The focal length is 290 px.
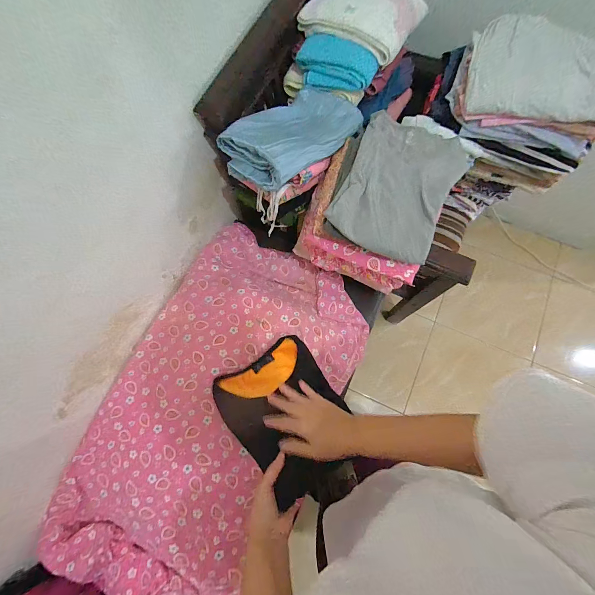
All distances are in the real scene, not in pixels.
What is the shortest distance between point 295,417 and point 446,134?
669 mm

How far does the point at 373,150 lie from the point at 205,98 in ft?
1.14

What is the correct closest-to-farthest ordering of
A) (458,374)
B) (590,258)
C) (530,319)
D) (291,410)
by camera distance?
(291,410), (458,374), (530,319), (590,258)

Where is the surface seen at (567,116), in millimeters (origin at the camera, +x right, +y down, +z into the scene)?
(534, -358, 581)

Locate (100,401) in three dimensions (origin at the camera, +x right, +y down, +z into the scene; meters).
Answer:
(-0.448, 0.237, 0.669)

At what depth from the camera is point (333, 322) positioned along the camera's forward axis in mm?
758

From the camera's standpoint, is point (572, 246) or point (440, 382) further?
point (572, 246)

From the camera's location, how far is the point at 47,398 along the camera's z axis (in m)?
0.56

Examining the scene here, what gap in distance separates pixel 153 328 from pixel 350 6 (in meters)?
0.85

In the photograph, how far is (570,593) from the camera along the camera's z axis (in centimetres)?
14.2

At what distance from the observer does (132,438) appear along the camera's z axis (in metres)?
0.64

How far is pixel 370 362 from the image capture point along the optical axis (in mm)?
1254

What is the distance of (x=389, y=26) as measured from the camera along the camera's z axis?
0.63m

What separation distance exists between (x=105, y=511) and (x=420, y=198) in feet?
3.05

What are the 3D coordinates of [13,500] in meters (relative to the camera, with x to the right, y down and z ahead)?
(-0.555, 0.396, 0.575)

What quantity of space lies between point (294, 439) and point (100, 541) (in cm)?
54.4

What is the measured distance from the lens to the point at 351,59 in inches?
25.40

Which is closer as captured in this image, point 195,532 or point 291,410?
point 291,410

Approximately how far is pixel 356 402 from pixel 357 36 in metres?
1.07

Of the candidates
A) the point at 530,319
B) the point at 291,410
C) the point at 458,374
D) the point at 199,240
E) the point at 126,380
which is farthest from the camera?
the point at 530,319

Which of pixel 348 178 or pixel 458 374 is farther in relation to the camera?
pixel 458 374

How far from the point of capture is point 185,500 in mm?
592

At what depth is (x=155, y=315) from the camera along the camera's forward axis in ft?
2.37
